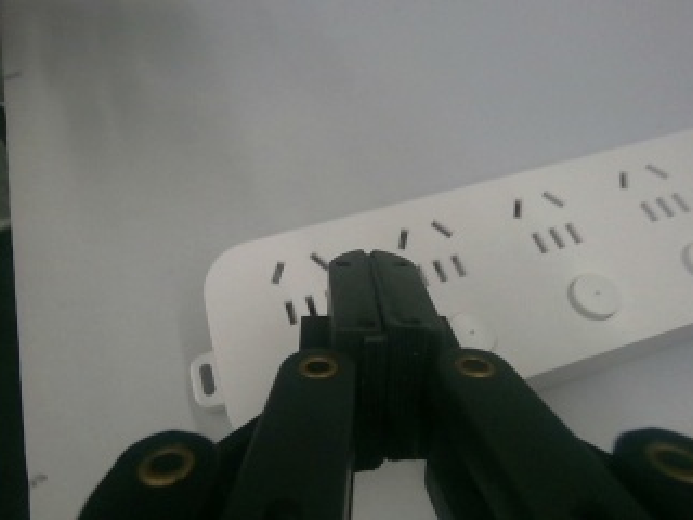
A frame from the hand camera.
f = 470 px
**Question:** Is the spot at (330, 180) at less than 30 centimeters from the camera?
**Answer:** yes

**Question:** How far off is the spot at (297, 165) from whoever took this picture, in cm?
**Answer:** 20.9 centimeters

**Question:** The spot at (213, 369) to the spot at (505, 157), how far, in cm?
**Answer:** 15.6 centimeters

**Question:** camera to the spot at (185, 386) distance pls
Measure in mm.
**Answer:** 160 millimeters

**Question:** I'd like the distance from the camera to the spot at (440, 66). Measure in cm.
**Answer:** 24.4 centimeters

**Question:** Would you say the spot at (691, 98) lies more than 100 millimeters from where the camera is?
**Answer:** yes

